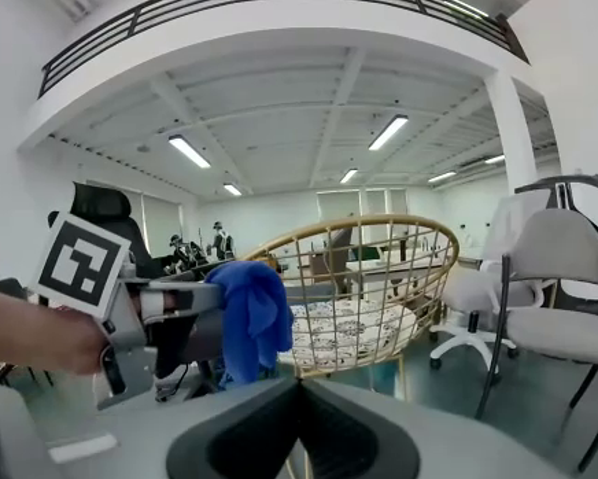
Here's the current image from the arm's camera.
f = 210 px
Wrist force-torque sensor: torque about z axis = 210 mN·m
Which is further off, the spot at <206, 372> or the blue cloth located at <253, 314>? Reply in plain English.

Farther: the spot at <206, 372>

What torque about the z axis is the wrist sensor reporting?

210 mN·m

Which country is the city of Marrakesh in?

Morocco

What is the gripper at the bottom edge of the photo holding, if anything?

The gripper at the bottom edge doesn't appear to be holding anything.

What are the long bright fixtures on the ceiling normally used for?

Lighting the room

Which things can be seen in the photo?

There is a gold wire chair with a patterned cushion, a blue cloth, several office chairs, a hand-held device with a black and white marker, a person's arm, ceiling lights and a balcony railing.

